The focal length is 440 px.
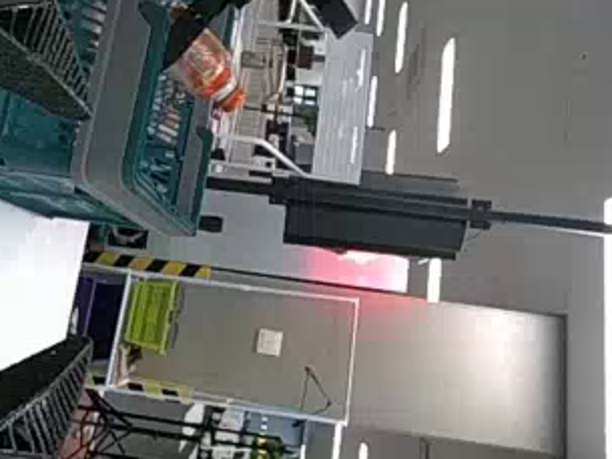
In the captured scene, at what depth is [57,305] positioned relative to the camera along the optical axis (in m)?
0.74

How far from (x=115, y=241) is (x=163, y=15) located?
2.26 metres

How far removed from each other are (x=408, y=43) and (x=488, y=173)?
412.5 cm

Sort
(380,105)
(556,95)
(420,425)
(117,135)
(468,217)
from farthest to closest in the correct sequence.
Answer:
(380,105), (556,95), (420,425), (468,217), (117,135)

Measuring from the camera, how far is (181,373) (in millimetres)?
2250

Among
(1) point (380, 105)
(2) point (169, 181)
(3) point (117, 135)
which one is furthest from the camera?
(1) point (380, 105)

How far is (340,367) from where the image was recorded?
230.9 cm

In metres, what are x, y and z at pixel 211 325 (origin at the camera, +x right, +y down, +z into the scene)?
(-0.511, 0.518, 2.312)

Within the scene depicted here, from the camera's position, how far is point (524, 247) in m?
2.96

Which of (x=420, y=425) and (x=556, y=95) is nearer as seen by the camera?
(x=420, y=425)

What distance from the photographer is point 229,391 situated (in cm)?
224.7

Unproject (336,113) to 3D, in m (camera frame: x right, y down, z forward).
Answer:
(0.119, -0.479, 1.807)

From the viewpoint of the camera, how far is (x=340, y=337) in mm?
2344

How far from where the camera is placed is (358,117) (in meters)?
1.81

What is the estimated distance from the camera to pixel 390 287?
2.46m

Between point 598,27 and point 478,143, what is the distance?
4.624 feet

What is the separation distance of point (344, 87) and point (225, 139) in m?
0.55

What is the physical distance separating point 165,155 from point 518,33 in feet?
12.10

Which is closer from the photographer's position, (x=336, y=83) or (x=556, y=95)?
(x=336, y=83)

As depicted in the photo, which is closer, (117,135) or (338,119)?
(117,135)

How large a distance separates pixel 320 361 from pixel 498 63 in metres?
3.01

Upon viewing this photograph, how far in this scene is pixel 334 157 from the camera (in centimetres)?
176.6

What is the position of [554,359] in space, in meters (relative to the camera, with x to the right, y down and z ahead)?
(1.289, 0.680, 2.390)
